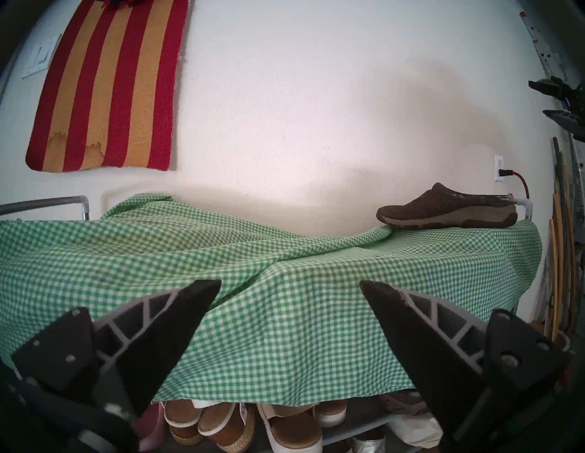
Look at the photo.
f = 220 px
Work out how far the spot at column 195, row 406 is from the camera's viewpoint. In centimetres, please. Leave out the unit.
25.6

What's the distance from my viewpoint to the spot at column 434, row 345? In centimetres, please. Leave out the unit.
6.4

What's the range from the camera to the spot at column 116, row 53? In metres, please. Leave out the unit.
0.386

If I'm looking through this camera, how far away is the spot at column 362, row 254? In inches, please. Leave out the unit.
9.7

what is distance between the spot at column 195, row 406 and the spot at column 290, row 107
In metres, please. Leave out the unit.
0.599

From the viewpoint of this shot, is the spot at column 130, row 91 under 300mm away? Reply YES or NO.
NO

